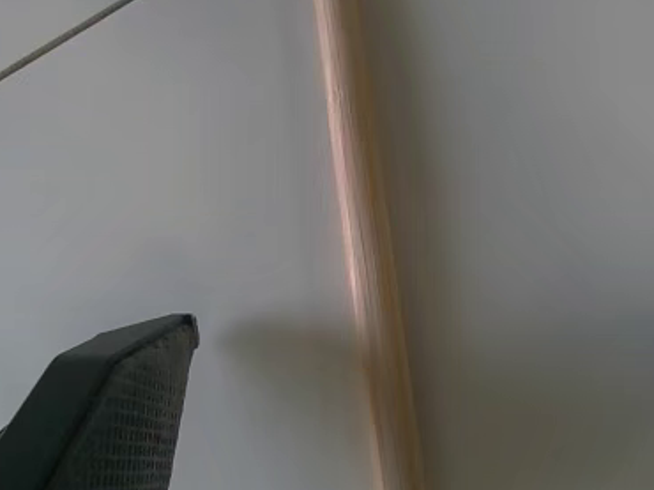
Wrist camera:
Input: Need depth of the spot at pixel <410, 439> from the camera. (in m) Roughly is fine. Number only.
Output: 0.10
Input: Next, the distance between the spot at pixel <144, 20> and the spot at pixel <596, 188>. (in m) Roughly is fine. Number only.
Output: 0.08
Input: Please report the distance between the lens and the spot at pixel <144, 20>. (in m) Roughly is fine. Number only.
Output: 0.13
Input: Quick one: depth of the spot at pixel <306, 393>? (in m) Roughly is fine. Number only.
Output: 0.11
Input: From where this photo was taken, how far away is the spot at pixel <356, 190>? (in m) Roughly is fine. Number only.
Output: 0.11
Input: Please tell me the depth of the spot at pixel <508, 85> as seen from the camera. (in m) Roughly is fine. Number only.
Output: 0.11
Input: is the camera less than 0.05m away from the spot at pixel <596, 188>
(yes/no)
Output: no
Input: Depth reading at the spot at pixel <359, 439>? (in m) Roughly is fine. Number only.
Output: 0.10
